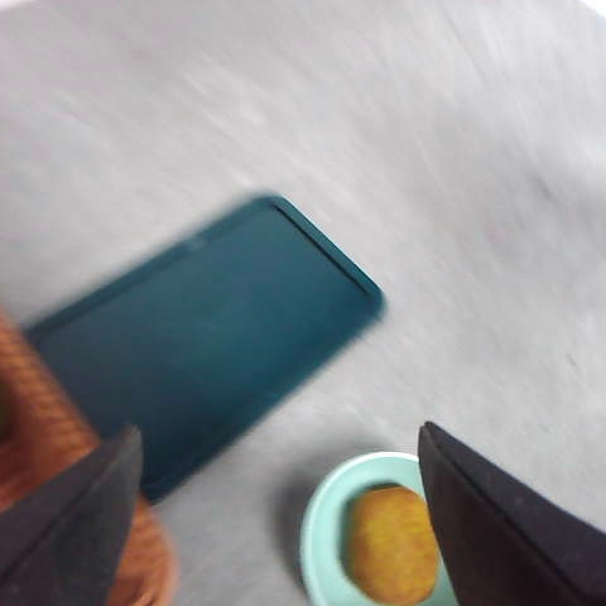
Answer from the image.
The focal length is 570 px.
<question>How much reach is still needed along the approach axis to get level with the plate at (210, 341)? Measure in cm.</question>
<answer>About 30.2 cm.</answer>
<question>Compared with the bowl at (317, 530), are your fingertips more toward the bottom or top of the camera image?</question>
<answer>The fingertips are nearer the top of the camera image than the bowl at (317, 530).</answer>
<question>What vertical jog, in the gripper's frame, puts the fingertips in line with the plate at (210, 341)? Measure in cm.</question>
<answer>Move the gripper 11.2 cm down.</answer>
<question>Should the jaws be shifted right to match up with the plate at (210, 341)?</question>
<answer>no</answer>
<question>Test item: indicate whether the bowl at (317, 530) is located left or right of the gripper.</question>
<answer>Looks like right.</answer>
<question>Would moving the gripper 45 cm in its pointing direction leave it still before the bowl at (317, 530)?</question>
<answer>no</answer>
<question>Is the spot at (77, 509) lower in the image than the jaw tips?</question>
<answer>Yes.</answer>
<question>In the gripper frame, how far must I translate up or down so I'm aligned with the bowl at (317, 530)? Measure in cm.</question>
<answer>Move 20.8 cm down.</answer>
